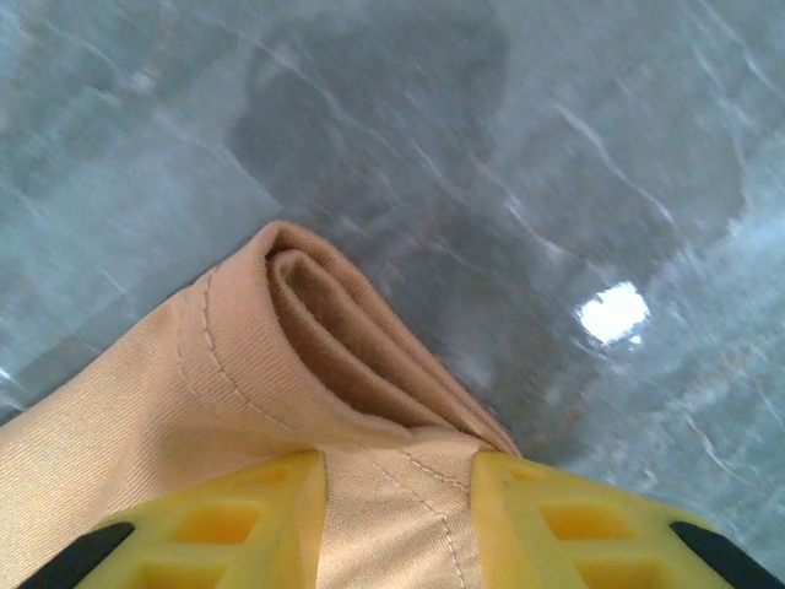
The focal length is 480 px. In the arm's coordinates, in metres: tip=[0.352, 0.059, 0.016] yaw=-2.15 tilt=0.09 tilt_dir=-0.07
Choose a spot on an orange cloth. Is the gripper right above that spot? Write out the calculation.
Orange cloth: pixel (279, 355)
Where the gripper would land: (399, 470)
Error right in the image ~ -0.018 m
Error up in the image ~ 0.030 m
Image right, in the arm's axes = (cos(yaw), sin(yaw)) = (cos(-2.15), sin(-2.15)) = (-0.547, -0.837)
Image up, in the arm's axes = (-sin(yaw), cos(yaw)) = (0.837, -0.547)
Move = error right * image right + error up * image up = -0.018 * (-0.547, -0.837) + 0.030 * (0.837, -0.547) = (0.035, -0.001) m
Target = tip + move = (0.352, 0.059) + (0.035, -0.001) = (0.387, 0.058) m
Length of the move = sqrt(0.035**2 + (-0.001)**2) = 0.035 m
Lined up (within 0.02 m)? 0.035 >= 0.02, so no
